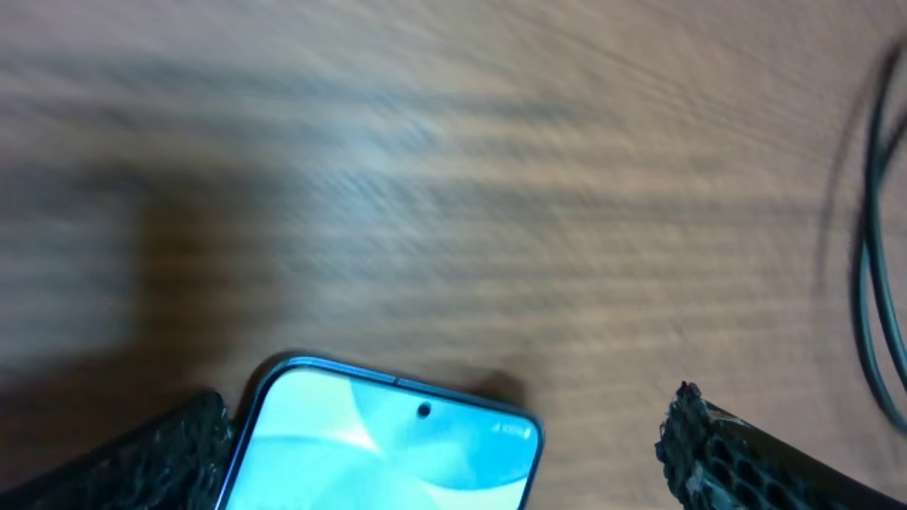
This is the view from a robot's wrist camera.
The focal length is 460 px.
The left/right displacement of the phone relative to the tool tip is 21 millimetres to the left.
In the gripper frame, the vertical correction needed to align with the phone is 15 millimetres down.
